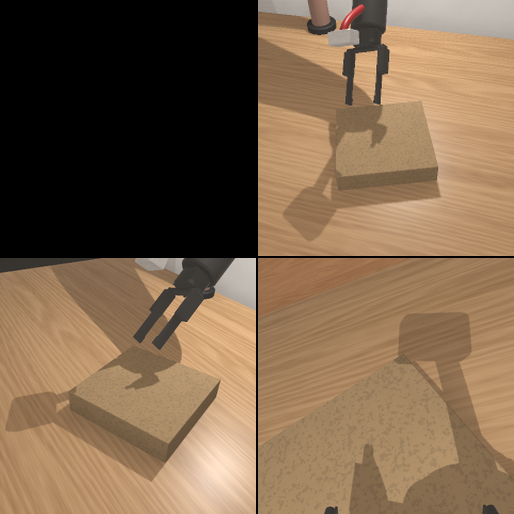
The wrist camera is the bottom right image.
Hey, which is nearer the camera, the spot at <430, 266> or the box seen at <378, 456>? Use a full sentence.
When the spot at <430, 266> and the box seen at <378, 456> are compared by distance to the camera, the closer is the box seen at <378, 456>.

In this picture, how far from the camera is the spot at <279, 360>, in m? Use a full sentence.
In camera coordinates, the spot at <279, 360> has a depth of 0.353 m.

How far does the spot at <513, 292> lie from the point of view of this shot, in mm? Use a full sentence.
The z-distance from the camera to the spot at <513, 292> is 278 mm.

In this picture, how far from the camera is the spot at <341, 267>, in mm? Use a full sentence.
The estimated depth of the spot at <341, 267> from the camera is 546 mm.

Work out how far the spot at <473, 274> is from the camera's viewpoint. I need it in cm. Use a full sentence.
In camera coordinates, the spot at <473, 274> has a depth of 31.8 cm.

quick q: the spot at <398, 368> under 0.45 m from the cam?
yes

